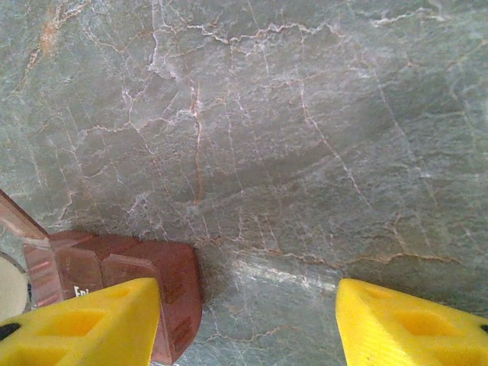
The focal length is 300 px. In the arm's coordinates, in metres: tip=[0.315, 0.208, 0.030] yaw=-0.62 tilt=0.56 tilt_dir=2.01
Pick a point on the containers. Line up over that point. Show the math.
Containers: pixel (172, 274)
Spot straight below the gripper: (265, 274)
Gap right in the picture ≈ -0.027 m
Gap up in the picture ≈ 0.002 m
Picture right, in the arm's axes = (cos(yaw), sin(yaw)) = (cos(-0.62), sin(-0.62)) = (0.814, -0.581)
Picture up, in the arm's axes = (-sin(yaw), cos(yaw)) = (0.581, 0.814)
Move = gap right × picture right + gap up × picture up = -0.027 × (0.814, -0.581) + 0.002 × (0.581, 0.814) = (-0.021, 0.017) m
Goal = tip + move = (0.315, 0.208) + (-0.021, 0.017) = (0.294, 0.225) m
Length of the move = √((-0.021)² + 0.017²) = 0.027 m
Already lined up (within 0.02 m)? 0.027 ≥ 0.02, so no
